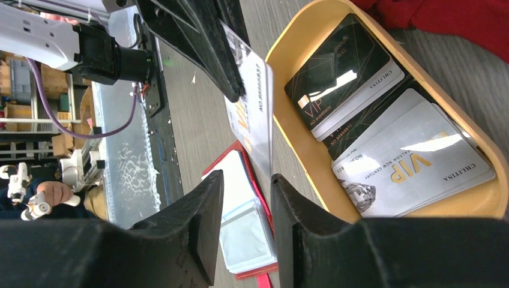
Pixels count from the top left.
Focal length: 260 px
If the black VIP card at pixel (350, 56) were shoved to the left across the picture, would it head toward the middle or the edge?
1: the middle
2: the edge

1

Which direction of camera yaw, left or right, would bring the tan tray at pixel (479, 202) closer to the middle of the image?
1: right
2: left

1

